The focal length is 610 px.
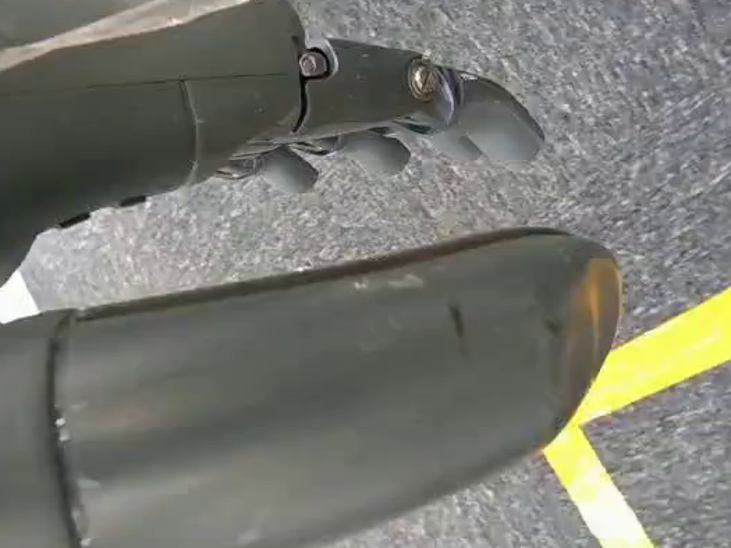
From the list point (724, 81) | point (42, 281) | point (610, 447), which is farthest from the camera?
point (42, 281)

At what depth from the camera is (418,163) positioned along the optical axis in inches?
29.12

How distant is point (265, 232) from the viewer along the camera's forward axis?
0.942m

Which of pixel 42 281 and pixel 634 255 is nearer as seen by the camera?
pixel 634 255

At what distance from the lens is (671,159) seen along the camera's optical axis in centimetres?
55.1

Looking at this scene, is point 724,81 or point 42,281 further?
point 42,281

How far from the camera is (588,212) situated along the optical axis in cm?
61.5

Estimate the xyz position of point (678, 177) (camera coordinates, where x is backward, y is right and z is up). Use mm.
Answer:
(-551, 287, 89)

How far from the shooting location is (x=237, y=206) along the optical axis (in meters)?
0.974

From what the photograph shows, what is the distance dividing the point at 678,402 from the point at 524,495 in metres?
0.240

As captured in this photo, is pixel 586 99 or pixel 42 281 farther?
pixel 42 281

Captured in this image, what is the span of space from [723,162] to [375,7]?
0.429 meters

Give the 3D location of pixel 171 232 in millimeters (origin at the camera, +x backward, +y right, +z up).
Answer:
(-1110, -352, 74)

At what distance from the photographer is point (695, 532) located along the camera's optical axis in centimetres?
61.7

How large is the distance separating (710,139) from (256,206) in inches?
24.78

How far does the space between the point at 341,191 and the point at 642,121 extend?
394mm

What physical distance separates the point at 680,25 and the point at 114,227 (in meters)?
1.064

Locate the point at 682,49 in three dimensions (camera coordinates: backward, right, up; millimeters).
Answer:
(-525, 276, 195)

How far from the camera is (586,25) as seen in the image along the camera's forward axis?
22.65 inches

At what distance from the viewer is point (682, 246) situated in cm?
56.3

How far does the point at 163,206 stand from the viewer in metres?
1.115

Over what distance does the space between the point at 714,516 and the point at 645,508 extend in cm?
6.8

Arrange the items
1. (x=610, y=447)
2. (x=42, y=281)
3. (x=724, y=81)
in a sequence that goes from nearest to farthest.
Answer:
(x=724, y=81), (x=610, y=447), (x=42, y=281)
